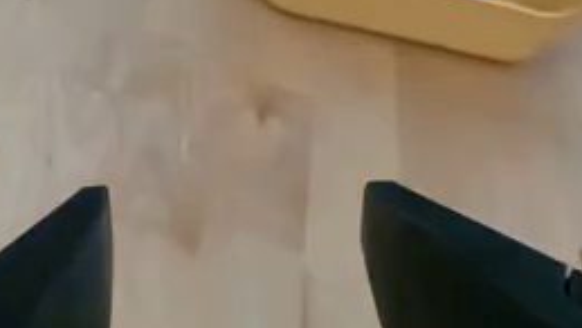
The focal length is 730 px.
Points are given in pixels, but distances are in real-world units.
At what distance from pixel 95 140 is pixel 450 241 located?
252mm

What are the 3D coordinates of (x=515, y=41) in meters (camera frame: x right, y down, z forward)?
(0.121, -0.068, 0.419)

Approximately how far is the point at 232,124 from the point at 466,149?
0.422 feet

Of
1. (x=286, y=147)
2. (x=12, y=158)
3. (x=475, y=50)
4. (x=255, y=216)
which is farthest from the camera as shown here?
(x=475, y=50)

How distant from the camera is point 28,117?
30.9 centimetres

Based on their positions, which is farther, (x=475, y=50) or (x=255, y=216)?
(x=475, y=50)

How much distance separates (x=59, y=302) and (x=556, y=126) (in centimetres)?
40.4

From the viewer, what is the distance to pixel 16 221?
0.929 ft

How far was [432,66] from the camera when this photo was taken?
42.8 cm

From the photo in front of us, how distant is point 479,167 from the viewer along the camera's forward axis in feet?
1.306

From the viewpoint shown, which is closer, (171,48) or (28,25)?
(28,25)

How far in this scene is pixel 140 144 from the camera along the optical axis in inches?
12.81

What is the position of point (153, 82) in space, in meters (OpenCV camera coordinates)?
(-0.067, -0.040, 0.347)

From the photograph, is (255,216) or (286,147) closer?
(255,216)

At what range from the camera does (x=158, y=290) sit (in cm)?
29.3

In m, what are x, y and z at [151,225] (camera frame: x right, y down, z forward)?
(-0.059, 0.026, 0.307)

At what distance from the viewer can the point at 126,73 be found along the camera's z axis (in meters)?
0.343

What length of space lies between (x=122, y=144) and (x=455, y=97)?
193mm

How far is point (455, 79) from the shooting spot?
1.404ft

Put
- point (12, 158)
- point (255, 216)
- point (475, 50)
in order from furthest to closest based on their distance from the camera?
1. point (475, 50)
2. point (255, 216)
3. point (12, 158)

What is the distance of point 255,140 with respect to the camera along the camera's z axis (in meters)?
0.351

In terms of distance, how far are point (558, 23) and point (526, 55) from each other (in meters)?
0.030

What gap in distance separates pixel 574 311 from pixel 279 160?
279 millimetres
